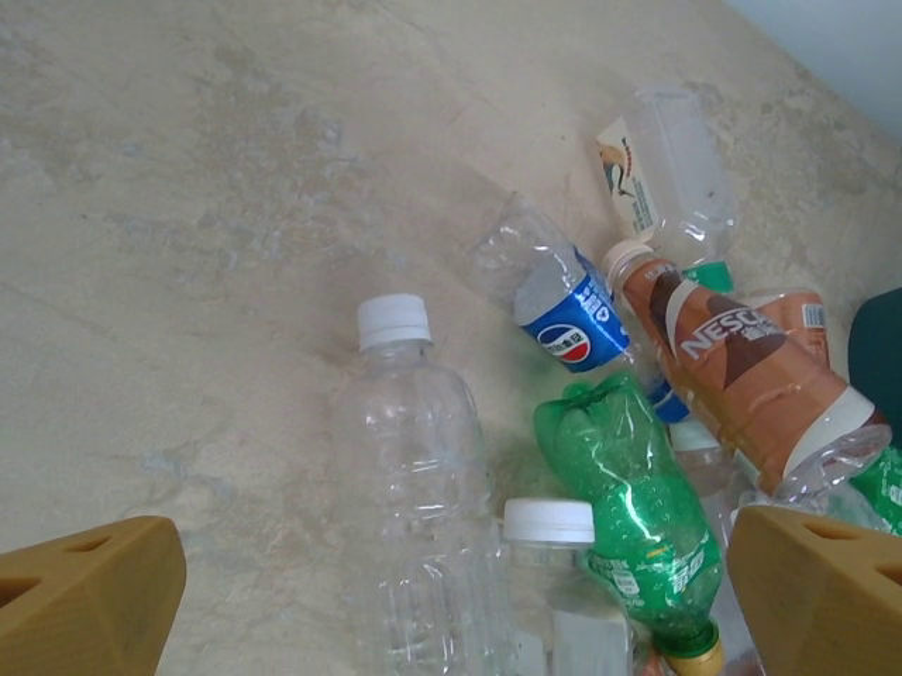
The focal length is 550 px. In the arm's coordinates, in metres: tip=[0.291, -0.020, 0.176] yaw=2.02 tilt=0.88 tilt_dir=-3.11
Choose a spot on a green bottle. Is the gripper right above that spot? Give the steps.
Green bottle: pixel (634, 521)
Spot straight below the gripper: (279, 525)
Gap right in the image ≈ 0.147 m
Gap up in the image ≈ 0.003 m
Image right, in the arm's axes = (cos(yaw), sin(yaw)) = (cos(2.02), sin(2.02)) = (-0.434, 0.901)
Image up, in the arm's axes = (-sin(yaw), cos(yaw)) = (-0.901, -0.434)
Move = gap right × image right + gap up × image up = 0.147 × (-0.434, 0.901) + 0.003 × (-0.901, -0.434) = (-0.067, 0.131) m
Goal = tip + move = (0.291, -0.020) + (-0.067, 0.131) = (0.224, 0.111) m
Length of the move = √((-0.067)² + 0.131²) = 0.147 m
Lined up (within 0.02 m)? 0.147 ≥ 0.02, so no
